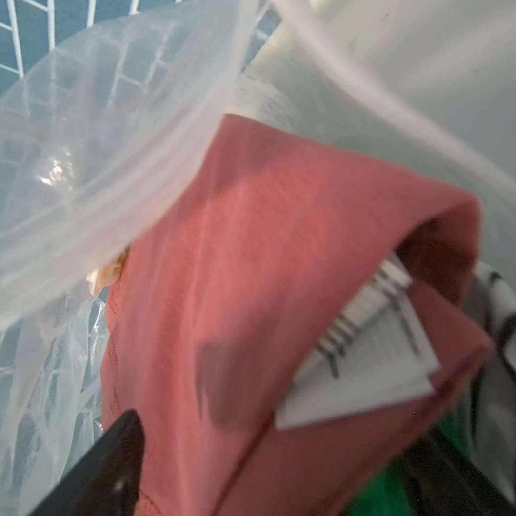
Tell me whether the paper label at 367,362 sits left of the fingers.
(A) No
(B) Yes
(A)

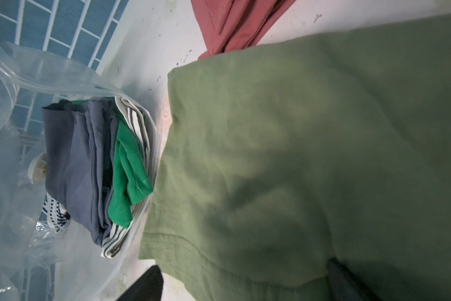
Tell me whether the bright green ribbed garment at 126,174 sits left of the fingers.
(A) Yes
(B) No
(A)

